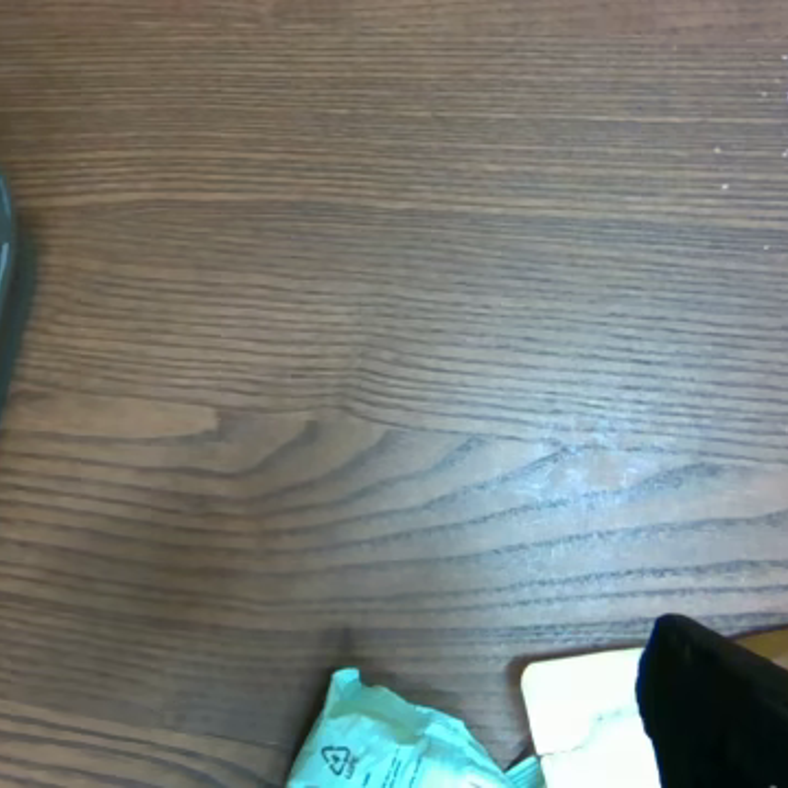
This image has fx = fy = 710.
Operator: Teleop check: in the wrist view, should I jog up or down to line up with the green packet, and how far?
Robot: Down: 0.133 m.
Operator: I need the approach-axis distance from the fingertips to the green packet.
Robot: 0.088 m.
